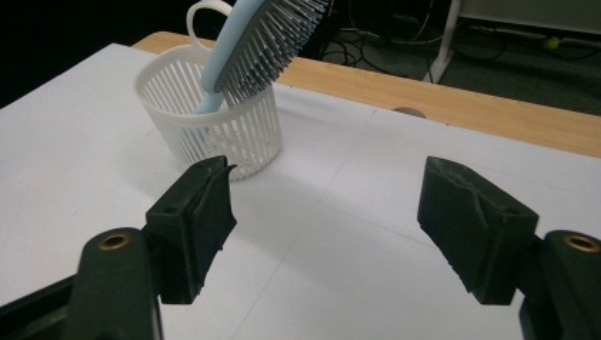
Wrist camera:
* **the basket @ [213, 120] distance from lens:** 0.247 m
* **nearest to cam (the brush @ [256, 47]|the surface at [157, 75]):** the brush @ [256, 47]
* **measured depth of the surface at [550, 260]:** 0.061 m
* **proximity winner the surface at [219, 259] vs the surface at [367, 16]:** the surface at [219, 259]
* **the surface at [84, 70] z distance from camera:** 0.515 m
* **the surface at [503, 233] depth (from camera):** 0.068 m
